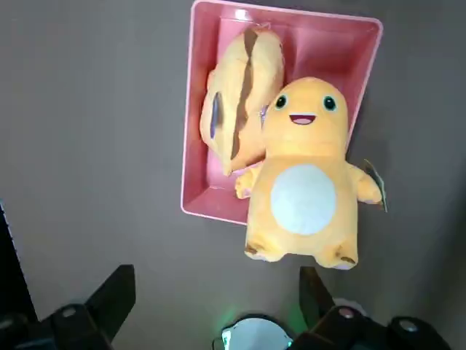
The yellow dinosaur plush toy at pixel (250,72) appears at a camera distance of 354 millimeters.
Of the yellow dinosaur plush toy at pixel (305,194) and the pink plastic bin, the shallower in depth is the yellow dinosaur plush toy.
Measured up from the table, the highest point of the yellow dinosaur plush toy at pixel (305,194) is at 209 millimeters.
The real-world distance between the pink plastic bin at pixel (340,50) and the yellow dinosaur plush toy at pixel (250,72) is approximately 184 millimeters.
